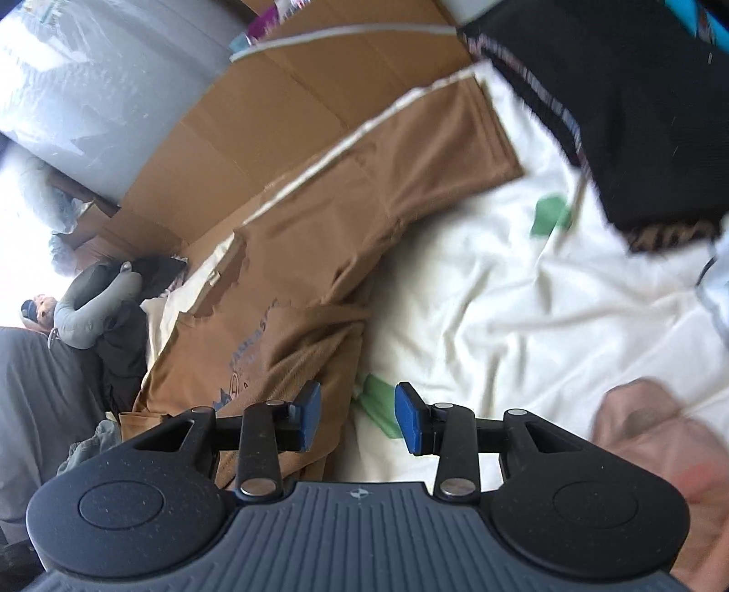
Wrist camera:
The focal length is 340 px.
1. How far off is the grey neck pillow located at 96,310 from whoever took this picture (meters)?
0.60 meters
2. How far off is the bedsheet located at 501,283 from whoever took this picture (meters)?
0.25 meters
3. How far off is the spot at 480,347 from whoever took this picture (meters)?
0.24 meters
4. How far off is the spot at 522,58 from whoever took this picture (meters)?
0.19 meters
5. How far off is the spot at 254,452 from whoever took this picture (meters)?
0.07 meters
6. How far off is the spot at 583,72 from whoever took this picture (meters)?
0.16 meters
